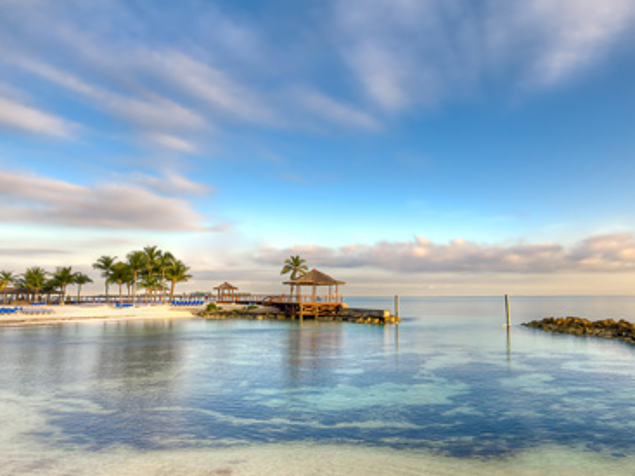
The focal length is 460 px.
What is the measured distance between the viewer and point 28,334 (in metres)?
45.7

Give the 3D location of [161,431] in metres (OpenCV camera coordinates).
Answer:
(-4.24, 5.46, 13.89)

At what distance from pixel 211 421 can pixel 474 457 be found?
817 centimetres

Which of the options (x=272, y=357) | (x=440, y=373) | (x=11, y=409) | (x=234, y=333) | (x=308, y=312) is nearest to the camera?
(x=11, y=409)

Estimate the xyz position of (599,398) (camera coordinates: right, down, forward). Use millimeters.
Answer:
(11251, 6447, 17015)

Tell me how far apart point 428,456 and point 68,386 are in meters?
15.9

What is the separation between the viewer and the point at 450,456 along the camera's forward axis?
11.2 metres

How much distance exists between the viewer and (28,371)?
24.9 meters

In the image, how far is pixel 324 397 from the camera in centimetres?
1849

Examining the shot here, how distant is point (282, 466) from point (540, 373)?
18.1 m

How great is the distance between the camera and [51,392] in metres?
19.8

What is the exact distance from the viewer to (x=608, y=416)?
47.4 ft

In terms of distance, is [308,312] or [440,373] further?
[308,312]

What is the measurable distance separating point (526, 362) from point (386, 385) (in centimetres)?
1174

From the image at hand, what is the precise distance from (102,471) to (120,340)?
32665mm

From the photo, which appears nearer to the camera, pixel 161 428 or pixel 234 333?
pixel 161 428

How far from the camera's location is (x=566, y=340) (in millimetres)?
40240

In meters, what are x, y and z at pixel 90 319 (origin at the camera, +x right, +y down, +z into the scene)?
(-28.88, 10.69, 66.00)

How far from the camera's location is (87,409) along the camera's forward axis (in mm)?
16821

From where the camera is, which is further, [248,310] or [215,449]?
[248,310]

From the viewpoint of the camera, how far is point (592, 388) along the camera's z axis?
19.0m

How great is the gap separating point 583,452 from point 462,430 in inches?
135

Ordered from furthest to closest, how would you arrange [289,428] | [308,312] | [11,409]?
[308,312] → [11,409] → [289,428]
